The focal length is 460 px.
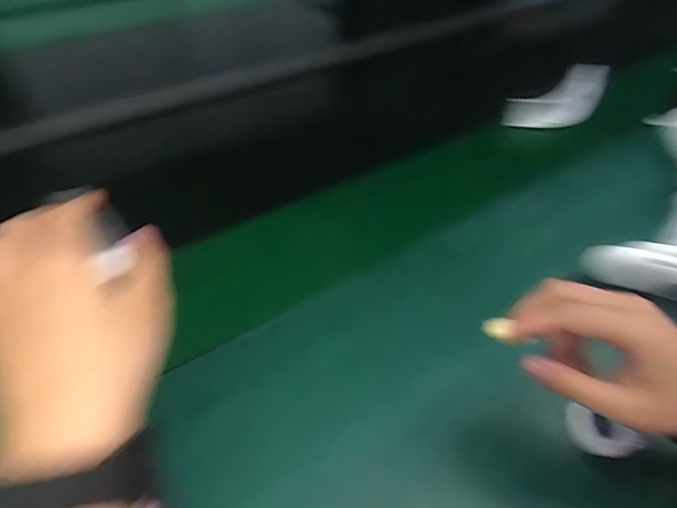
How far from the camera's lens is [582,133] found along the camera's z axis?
2.293 ft

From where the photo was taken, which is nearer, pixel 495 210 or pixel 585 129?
pixel 495 210

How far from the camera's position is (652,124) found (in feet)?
2.27

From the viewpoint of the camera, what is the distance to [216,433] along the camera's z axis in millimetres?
433

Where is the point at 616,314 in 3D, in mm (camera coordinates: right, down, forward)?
(163, 36, 271)

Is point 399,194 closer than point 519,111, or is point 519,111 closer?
point 399,194

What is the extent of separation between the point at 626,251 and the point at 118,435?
0.46 meters

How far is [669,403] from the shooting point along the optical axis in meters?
0.26

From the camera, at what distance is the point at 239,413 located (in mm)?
442

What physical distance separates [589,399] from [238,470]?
1.014 feet

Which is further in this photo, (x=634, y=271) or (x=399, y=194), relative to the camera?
(x=399, y=194)

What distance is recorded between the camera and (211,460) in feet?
1.40

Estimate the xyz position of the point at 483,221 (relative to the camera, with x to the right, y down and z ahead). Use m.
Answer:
(0.186, -0.041, 0.592)

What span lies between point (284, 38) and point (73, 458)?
5.141 feet

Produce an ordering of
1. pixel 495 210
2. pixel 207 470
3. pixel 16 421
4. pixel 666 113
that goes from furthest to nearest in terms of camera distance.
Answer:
pixel 666 113
pixel 495 210
pixel 207 470
pixel 16 421

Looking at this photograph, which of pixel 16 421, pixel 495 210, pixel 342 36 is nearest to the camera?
pixel 16 421

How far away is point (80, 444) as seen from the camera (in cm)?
18.9

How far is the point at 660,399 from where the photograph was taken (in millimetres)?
265

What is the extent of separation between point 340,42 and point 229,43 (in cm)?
47.6

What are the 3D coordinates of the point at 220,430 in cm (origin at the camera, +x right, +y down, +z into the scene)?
(-11.2, 16.6, 43.5)

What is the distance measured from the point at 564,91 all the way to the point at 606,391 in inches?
22.38

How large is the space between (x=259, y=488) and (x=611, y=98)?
74.6cm

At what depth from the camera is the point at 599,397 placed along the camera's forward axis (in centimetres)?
27.7
